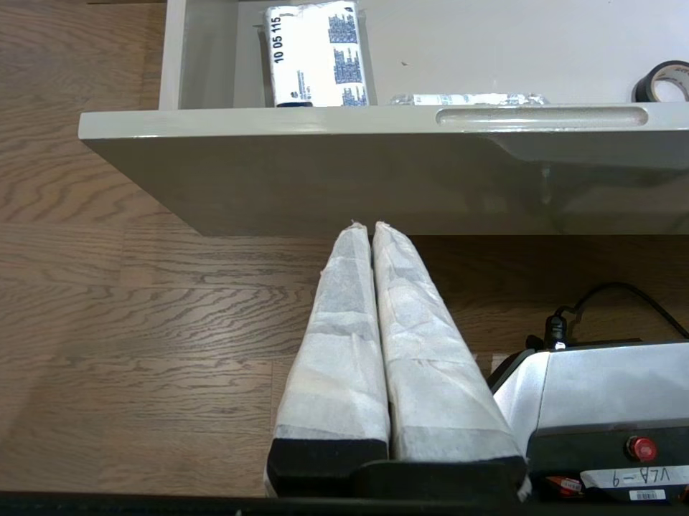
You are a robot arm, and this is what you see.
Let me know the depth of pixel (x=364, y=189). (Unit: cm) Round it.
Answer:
35 cm
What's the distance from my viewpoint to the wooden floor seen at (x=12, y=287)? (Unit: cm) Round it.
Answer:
87 cm
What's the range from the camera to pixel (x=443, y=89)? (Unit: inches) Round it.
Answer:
20 in
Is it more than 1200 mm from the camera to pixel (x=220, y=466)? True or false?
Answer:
False
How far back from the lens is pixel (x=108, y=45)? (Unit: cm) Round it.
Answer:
99 cm
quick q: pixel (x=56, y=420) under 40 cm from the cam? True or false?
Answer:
False
